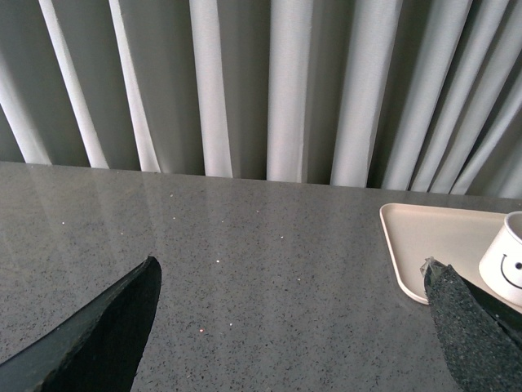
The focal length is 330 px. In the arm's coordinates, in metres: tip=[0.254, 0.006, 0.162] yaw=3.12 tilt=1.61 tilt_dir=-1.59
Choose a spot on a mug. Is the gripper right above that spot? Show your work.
Mug: at (506, 258)
Going straight down, the gripper lands: below the picture
Error right in the picture ≈ 0.296 m
Error up in the picture ≈ 0.233 m
Picture right, in the arm's axes = (cos(yaw), sin(yaw)) = (cos(3.12), sin(3.12)) = (-1.000, 0.022)
Picture up, in the arm's axes = (-sin(yaw), cos(yaw)) = (-0.022, -1.000)
Move = error right × picture right + error up × picture up = 0.296 × (-1.000, 0.022) + 0.233 × (-0.022, -1.000) = (-0.301, -0.226) m
Target = tip + move = (0.254, 0.006) + (-0.301, -0.226) = (-0.047, -0.220) m
Distance to move = √((-0.301)² + (-0.226)²) = 0.376 m
Lined up (within 0.02 m)? 0.376 ≥ 0.02, so no
